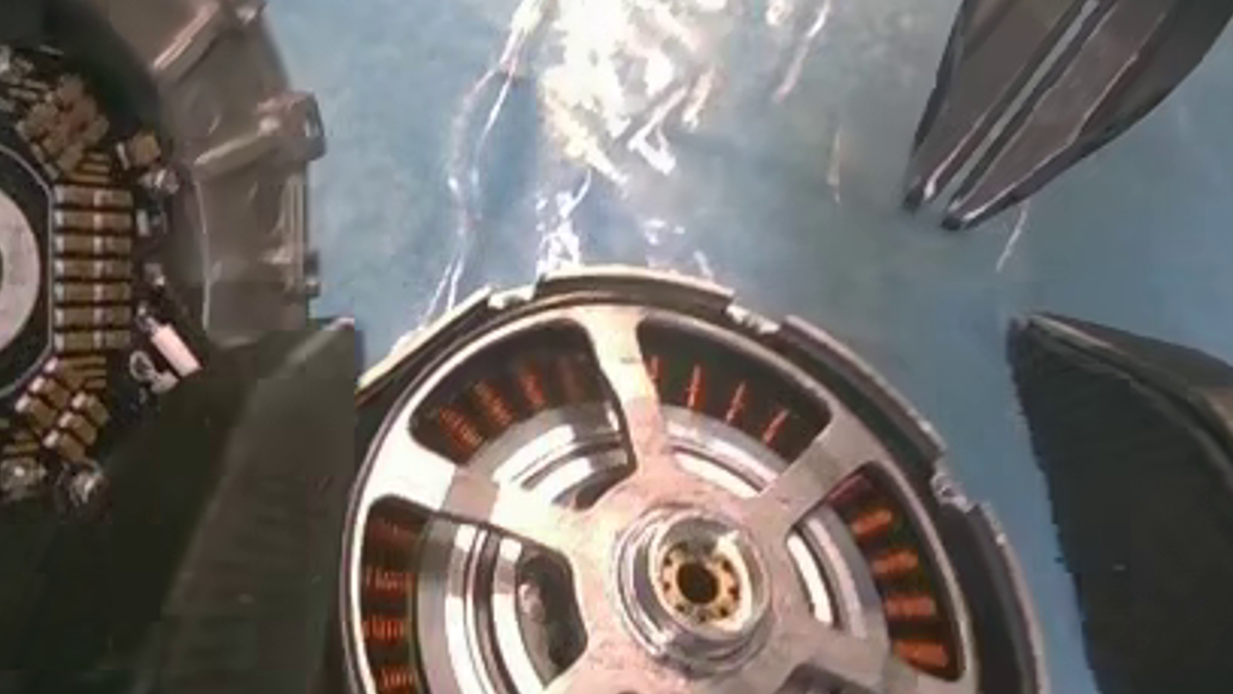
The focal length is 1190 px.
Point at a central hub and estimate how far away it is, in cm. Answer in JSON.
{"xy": [692, 574], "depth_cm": 14.1}
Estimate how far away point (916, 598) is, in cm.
14.5
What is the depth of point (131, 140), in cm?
11.6
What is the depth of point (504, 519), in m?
0.140
